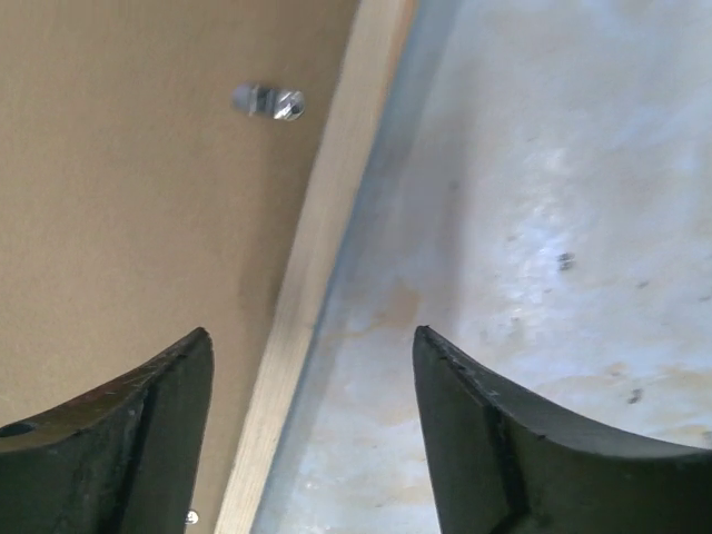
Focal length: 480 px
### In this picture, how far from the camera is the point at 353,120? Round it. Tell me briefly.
The point at 353,120 is at a depth of 15 centimetres.

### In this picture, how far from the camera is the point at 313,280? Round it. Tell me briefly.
The point at 313,280 is at a depth of 17 centimetres.

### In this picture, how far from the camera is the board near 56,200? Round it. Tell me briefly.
The board near 56,200 is at a depth of 17 centimetres.

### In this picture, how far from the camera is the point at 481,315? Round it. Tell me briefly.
The point at 481,315 is at a depth of 17 centimetres.

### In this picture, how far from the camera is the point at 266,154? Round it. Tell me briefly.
The point at 266,154 is at a depth of 16 centimetres.

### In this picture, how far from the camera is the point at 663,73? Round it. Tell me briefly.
The point at 663,73 is at a depth of 14 centimetres.

